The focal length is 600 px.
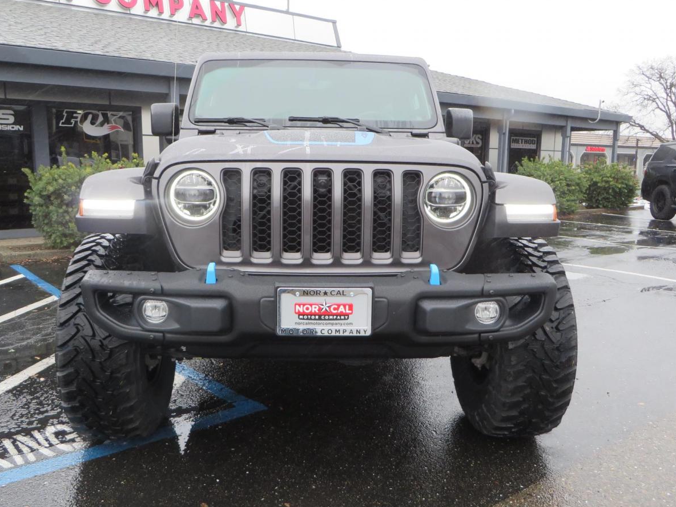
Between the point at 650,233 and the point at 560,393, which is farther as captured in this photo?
the point at 650,233

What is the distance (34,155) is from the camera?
11.7 m

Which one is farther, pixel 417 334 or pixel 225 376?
pixel 225 376

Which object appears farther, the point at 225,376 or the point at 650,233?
the point at 650,233

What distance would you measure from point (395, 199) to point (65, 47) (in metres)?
9.52

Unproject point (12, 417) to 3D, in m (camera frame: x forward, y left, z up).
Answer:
(3.30, 1.84, -0.92)

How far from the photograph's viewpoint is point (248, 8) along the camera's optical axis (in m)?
18.3

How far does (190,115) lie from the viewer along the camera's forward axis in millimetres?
3676

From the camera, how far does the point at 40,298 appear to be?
20.4ft

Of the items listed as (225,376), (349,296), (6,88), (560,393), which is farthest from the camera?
(6,88)

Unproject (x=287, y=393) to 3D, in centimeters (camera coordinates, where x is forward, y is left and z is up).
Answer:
(370, 32, -87)

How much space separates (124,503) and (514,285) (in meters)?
1.85

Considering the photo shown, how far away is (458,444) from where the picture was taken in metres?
3.06

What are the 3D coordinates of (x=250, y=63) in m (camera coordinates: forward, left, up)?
(3.88, 0.57, 1.23)

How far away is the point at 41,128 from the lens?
11657 mm

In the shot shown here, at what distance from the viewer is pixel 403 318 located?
2338 mm

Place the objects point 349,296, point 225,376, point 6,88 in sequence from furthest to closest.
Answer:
point 6,88 > point 225,376 > point 349,296

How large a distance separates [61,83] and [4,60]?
1.03m

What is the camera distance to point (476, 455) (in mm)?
2940

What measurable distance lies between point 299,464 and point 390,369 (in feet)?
5.01

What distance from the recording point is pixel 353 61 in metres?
3.93

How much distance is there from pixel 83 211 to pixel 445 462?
2.04 metres

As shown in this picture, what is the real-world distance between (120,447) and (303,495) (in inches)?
40.3
